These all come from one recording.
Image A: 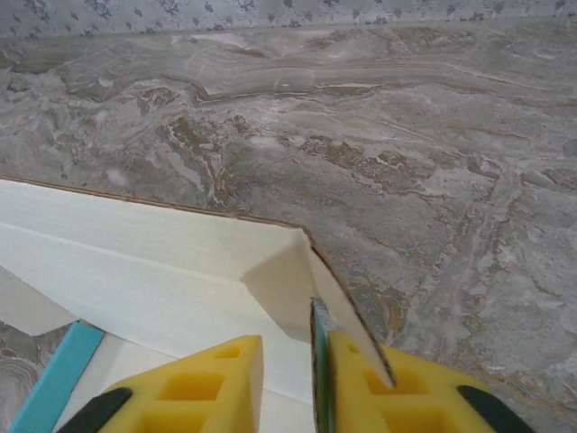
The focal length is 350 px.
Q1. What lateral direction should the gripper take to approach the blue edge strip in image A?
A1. left

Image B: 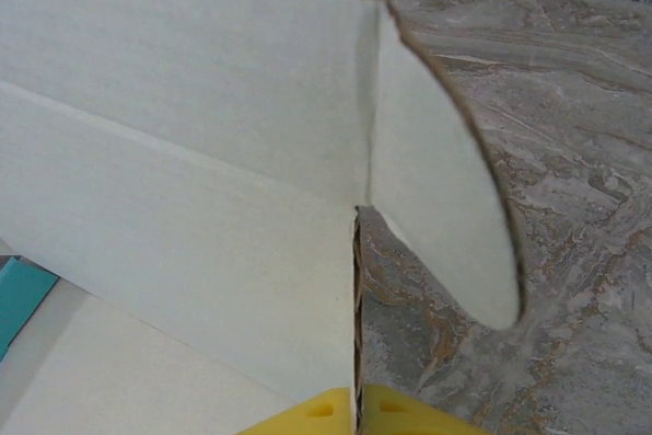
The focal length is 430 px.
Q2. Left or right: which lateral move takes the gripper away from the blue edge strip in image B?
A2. right

